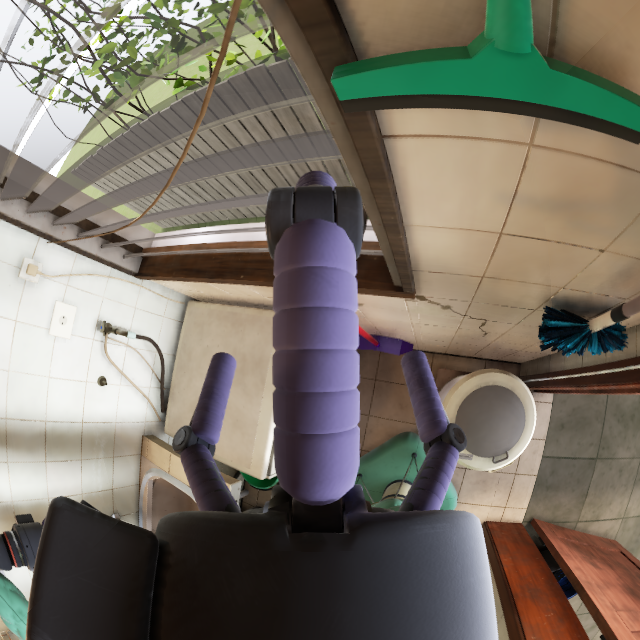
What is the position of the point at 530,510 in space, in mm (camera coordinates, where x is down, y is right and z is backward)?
(1063, 1175, -1104)

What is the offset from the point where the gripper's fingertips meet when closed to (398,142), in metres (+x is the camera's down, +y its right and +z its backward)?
(-0.145, 0.066, -0.074)

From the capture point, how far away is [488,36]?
0.232 ft

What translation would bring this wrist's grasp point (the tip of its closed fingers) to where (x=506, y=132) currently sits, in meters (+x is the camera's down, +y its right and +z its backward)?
(-0.138, 0.140, -0.025)

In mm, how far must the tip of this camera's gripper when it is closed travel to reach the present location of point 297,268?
90

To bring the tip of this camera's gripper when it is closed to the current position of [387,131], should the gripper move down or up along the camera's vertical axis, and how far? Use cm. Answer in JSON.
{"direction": "up", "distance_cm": 14.8}

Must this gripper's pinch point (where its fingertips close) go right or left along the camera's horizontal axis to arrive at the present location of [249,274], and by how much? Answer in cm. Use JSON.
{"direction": "left", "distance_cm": 17.5}

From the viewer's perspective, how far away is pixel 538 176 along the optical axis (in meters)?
0.187

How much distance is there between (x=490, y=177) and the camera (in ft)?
0.701

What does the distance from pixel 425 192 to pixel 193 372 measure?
1.073m

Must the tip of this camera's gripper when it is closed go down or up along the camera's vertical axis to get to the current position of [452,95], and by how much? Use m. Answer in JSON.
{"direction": "up", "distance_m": 0.118}

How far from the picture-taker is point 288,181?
164.4 centimetres

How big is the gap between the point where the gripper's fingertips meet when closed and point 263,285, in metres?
0.625

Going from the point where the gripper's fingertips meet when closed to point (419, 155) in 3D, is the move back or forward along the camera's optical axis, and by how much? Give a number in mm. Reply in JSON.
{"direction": "forward", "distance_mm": 83}

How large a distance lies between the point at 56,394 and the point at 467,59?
114.7 centimetres

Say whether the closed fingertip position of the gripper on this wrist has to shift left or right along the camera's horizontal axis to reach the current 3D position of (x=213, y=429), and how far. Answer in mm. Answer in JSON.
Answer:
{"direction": "left", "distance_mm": 45}

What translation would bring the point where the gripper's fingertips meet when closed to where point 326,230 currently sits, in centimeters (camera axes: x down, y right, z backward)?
(-1.2, 0.2, 8.9)

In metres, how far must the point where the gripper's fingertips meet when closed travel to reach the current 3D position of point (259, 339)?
0.899

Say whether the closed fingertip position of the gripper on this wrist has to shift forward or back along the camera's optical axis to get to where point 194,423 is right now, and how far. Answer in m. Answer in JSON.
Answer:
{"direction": "back", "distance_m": 0.018}

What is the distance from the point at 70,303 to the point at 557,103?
3.650ft
